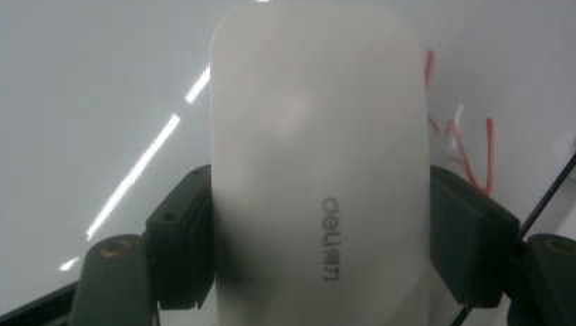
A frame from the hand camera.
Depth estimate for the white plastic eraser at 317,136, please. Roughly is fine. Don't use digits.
Three inches.

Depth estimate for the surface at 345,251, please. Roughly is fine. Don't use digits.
Three inches.

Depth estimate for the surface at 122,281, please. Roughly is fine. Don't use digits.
Two inches.

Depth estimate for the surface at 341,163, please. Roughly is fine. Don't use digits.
Three inches.

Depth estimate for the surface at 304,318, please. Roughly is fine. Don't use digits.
Three inches.

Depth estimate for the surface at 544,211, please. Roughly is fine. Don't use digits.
Six inches.

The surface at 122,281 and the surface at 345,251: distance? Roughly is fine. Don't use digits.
Two inches.

